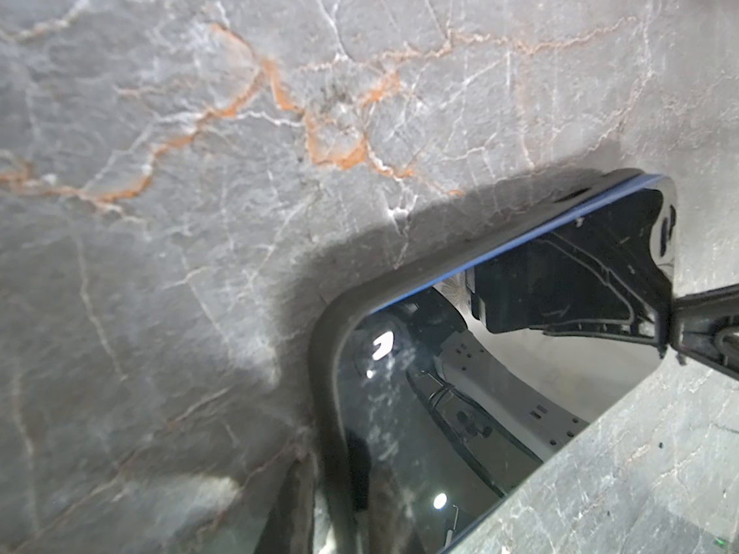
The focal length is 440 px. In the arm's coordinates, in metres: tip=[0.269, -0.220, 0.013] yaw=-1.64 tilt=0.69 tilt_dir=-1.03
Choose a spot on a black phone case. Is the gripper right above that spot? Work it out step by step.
Black phone case: at (324, 359)
Where the gripper would land: (334, 481)
Offset right in the picture ≈ -0.001 m
Offset up in the picture ≈ 0.025 m
Picture right, in the arm's axes = (cos(yaw), sin(yaw)) = (cos(-1.64), sin(-1.64)) = (-0.069, -0.998)
Picture up, in the arm's axes = (-sin(yaw), cos(yaw)) = (0.998, -0.069)
Move = offset right × picture right + offset up × picture up = -0.001 × (-0.069, -0.998) + 0.025 × (0.998, -0.069) = (0.025, -0.001) m
Goal = tip + move = (0.269, -0.220) + (0.025, -0.001) = (0.294, -0.221) m
Length of the move = √(0.025² + (-0.001)²) = 0.025 m
Lined up (within 0.02 m)? 0.025 ≥ 0.02, so no
